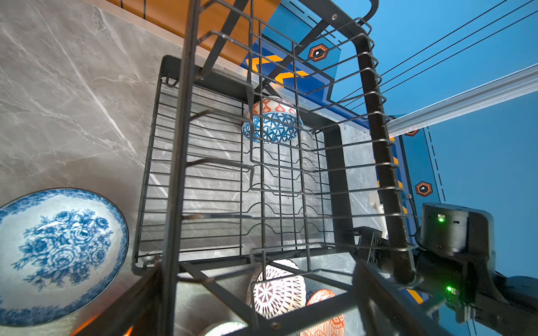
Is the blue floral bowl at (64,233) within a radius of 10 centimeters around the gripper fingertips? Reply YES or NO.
NO.
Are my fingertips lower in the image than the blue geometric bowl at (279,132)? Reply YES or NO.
YES.
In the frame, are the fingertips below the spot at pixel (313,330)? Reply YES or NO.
NO.
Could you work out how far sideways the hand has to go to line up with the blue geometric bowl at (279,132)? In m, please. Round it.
Right 0.04 meters.
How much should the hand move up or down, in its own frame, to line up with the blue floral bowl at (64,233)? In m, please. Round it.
Down 0.08 meters.
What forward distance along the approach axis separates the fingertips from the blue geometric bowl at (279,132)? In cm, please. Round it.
28 centimeters.
